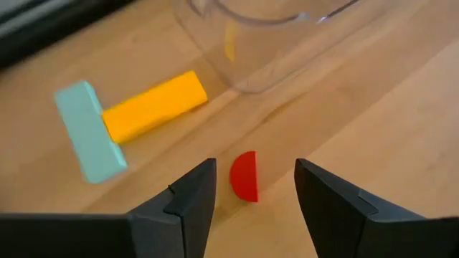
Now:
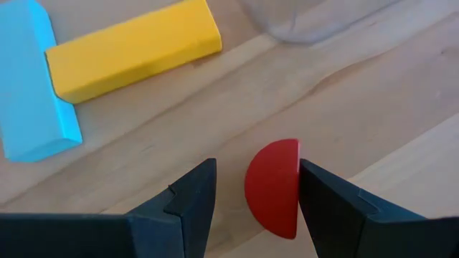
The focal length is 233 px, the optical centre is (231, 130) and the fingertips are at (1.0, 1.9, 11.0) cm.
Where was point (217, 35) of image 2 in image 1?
[204, 95]
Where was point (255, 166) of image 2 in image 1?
[232, 170]
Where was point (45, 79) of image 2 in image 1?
[103, 131]
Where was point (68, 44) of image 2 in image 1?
[115, 109]
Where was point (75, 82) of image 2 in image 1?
[123, 131]
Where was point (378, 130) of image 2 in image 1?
[305, 139]
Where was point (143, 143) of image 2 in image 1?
[165, 164]
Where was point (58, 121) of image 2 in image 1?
[115, 155]
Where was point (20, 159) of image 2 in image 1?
[94, 181]
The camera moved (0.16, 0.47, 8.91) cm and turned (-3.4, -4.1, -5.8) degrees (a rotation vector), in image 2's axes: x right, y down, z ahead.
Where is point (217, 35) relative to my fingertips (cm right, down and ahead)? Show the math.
Match in image 1: (204, 95)
Lens distortion: small
Without the rotation = (204, 95) rotated by (3.4, 4.1, 5.8) degrees = (225, 79)
Parallax in y = 79 − 35 = 44 px
Pixels from centre = 79 − 130 = -51 px
Depth = (focal length × move down − pixels from centre × move ahead) ÷ parallax = (233 × 0.47 − (-51) × 8.91) ÷ 44 = (109.51 − (-454.41)) ÷ 44 = 563.92 ÷ 44 = 12.8 cm
Right of the camera = (x − centre x) × depth ÷ focal length = (217 − 231) × 12.8 ÷ 233 = -0.8 cm
Down from the camera = (y − centre y) × depth ÷ focal length = (35 − 130) × 12.8 ÷ 233 = -5.2 cm
From the fingertips = (right, down, depth) − fingertips = (-0.8, -5.2, 12.8) − (1.0, 1.9, 11.0) = (-1.8, -7.1, 1.8) cm
Between the fingers? no
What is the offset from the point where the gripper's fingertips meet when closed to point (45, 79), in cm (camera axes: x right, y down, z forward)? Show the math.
Match in image 1: (103, 131)
Lens distortion: small
Without the rotation = (103, 131) rotated by (3.4, 4.1, 5.8) degrees = (125, 106)
Parallax in x = 125 − 45 = 80 px
Pixels from centre = 125 − 231 = -106 px
Depth = (focal length × move right − pixels from centre × move ahead) ÷ parallax = (233 × 0.16 − (-106) × 8.91) ÷ 80 = (37.28 − (-944.46)) ÷ 80 = 981.74 ÷ 80 = 12.3 cm
Right of the camera ≈ -10.0 cm
Down from the camera ≈ -2.8 cm
From the fingertips = (right, down, depth) − fingertips = (-10.0, -2.8, 12.3) − (1.0, 1.9, 11.0) = (-11.0, -4.7, 1.3) cm
Between the fingers? no
